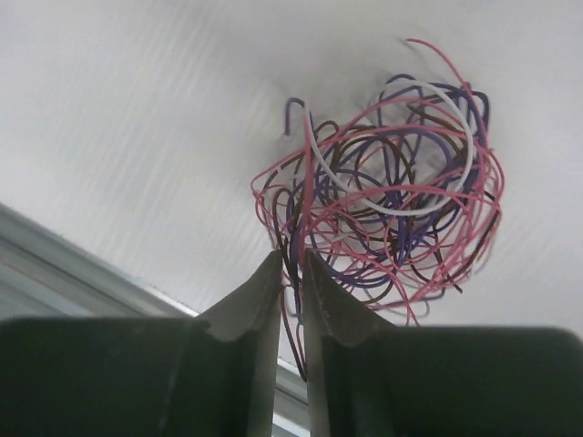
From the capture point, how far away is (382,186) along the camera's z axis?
0.207m

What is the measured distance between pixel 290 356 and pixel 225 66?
7.34 inches

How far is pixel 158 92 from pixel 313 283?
0.494ft

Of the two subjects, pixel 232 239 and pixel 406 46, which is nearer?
pixel 406 46

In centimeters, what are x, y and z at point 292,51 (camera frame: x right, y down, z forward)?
(0.0, -9.1, 18.7)

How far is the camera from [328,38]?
18.4 centimetres

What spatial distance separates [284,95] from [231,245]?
0.307 ft

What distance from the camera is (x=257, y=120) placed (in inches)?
7.77

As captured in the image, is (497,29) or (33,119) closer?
(497,29)

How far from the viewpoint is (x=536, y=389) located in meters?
0.030

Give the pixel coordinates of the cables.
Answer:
(392,196)

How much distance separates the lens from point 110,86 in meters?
0.196

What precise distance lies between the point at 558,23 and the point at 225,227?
0.678ft

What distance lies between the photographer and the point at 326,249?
0.724ft

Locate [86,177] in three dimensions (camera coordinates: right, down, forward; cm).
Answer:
(-12.4, -2.8, 21.2)

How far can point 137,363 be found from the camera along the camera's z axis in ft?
0.104

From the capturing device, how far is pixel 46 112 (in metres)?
0.202
